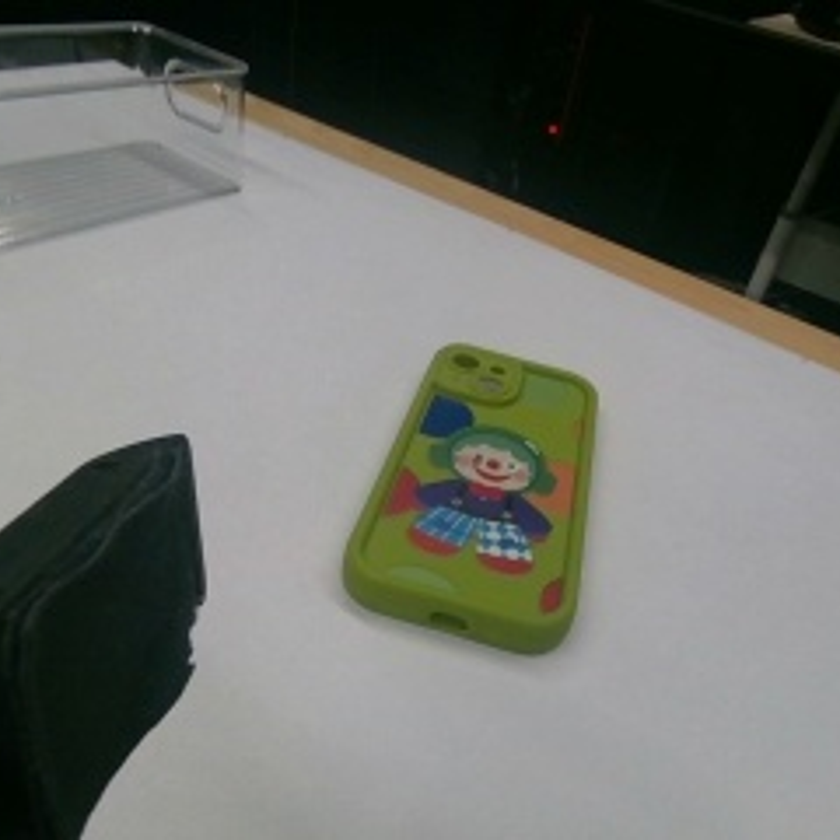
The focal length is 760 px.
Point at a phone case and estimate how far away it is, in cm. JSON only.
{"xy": [470, 533], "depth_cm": 25.4}
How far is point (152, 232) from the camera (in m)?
0.408
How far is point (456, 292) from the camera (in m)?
0.417
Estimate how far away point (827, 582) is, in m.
0.285
